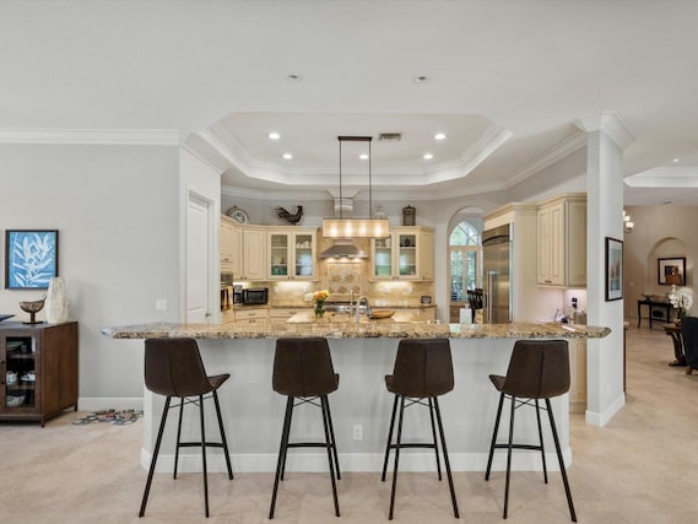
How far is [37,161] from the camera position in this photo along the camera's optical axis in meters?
4.29

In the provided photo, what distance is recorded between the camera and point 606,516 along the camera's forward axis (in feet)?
7.96

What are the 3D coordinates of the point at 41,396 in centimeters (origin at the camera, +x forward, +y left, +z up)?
(384, 275, -121)

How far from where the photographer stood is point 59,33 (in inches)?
100

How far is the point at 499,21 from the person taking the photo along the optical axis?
91.9 inches

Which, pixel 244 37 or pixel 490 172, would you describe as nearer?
pixel 244 37

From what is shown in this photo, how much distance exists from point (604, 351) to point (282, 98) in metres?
3.63

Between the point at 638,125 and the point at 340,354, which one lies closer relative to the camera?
the point at 340,354

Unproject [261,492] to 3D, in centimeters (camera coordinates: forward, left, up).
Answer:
(271, 55, -147)

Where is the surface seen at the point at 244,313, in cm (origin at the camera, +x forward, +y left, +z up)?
(660, 162, -80)

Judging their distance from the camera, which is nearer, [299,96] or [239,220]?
[299,96]

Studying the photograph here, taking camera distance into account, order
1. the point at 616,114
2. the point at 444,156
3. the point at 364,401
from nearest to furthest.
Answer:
the point at 364,401 → the point at 616,114 → the point at 444,156

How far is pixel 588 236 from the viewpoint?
3934 mm

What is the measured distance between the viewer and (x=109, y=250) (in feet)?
14.1

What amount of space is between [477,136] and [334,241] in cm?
307

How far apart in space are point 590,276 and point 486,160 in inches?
79.4

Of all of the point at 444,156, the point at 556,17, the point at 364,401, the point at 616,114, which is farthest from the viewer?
the point at 444,156

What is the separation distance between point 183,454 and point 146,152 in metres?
2.91

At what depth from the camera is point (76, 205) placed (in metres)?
4.30

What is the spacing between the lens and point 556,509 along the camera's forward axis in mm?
2488

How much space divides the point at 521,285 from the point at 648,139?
6.55 feet

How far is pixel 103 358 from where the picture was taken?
4283 mm

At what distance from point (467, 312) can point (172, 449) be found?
237 centimetres
